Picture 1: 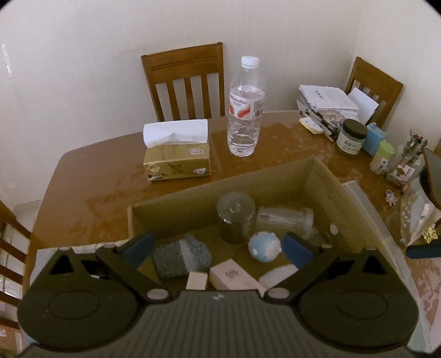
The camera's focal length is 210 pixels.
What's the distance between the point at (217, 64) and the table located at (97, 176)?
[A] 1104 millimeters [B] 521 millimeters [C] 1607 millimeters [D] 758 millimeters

[D]

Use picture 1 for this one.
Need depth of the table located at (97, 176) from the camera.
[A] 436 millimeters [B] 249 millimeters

[A]

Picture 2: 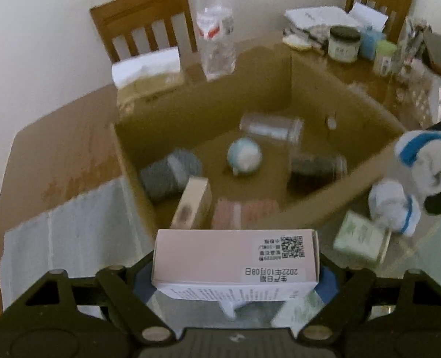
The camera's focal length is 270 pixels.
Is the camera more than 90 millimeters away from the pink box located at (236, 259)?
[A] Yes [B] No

[A]

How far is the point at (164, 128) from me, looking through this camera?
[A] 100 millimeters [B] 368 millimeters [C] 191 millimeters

[B]

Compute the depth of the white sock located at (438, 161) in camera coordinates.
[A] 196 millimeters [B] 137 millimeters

[B]

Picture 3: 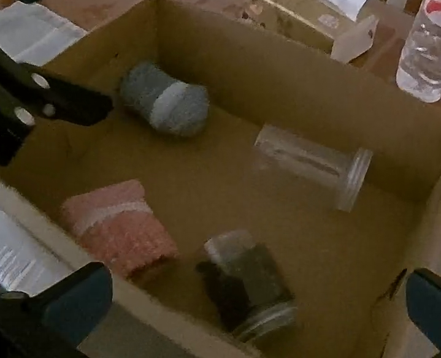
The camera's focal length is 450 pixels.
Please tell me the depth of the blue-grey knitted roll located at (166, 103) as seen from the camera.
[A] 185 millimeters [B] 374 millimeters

[B]

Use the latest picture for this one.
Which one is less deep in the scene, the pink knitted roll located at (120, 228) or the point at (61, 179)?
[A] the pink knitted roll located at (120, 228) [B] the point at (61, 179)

[A]

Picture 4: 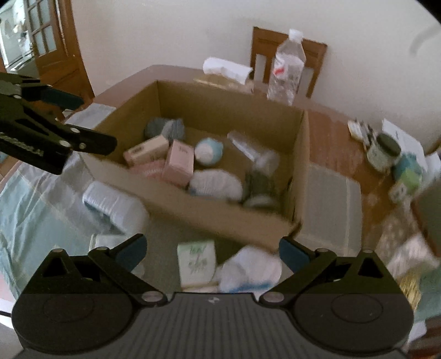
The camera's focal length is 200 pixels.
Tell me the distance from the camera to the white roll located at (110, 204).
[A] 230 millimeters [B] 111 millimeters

[A]

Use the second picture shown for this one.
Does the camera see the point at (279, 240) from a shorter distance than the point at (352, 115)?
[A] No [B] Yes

[B]

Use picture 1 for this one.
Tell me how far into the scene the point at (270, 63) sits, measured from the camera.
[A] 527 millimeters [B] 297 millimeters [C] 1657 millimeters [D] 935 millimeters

[D]

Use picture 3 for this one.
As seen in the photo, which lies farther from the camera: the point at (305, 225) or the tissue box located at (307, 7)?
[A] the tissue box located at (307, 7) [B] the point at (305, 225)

[A]

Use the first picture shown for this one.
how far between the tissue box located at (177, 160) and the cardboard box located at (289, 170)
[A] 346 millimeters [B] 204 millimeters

[B]

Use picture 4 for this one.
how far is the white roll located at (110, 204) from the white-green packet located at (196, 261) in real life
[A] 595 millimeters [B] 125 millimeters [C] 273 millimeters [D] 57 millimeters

[B]

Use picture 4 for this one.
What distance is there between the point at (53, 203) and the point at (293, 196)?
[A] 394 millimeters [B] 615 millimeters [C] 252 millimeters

[A]

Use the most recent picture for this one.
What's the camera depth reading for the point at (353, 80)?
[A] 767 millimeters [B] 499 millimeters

[A]

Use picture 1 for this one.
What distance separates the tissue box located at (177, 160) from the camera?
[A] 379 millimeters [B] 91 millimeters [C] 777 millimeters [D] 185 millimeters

[A]

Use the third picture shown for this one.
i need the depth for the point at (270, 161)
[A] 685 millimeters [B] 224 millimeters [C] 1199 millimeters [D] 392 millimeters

[D]

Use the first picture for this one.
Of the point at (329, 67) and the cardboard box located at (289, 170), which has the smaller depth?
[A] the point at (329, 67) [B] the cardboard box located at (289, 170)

[B]

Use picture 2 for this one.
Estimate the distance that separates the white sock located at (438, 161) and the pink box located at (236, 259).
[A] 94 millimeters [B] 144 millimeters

[B]

